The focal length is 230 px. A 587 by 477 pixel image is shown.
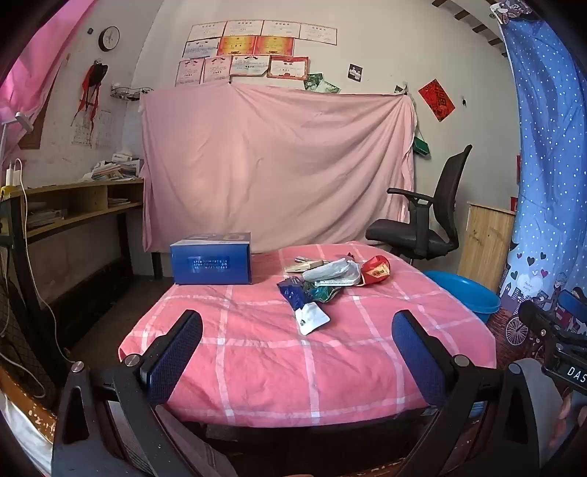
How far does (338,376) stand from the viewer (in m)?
0.217

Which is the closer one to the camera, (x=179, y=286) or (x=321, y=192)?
(x=179, y=286)

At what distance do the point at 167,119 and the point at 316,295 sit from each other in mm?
1461

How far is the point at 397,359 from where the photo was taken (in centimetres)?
22.8

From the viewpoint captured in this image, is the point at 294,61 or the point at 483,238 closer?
the point at 483,238

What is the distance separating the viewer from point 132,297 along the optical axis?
3.794 ft

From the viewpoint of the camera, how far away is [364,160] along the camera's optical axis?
1372mm

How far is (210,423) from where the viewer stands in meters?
0.190

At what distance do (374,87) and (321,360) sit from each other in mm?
1746

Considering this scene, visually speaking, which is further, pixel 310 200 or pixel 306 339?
pixel 310 200

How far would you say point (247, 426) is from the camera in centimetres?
19.6

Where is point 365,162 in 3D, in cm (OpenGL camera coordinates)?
(47.5, 56.9, -137.3)

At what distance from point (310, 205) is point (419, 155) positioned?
0.951m

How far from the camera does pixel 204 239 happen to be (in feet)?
1.397

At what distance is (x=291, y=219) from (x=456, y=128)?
168.5 cm

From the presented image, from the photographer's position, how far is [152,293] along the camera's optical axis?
4.093 ft

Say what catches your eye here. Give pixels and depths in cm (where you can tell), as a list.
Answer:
- wooden panel (484,242): 74.9 cm
- white packet (312,318): 28.5 cm
- pink checked table (257,352): 24.0 cm
- red packet (376,270): 41.6 cm
- black office chair (422,220): 83.0 cm
- clear plastic bag (332,270)

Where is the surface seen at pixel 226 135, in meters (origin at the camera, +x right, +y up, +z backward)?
(-0.424, 0.697, -1.236)
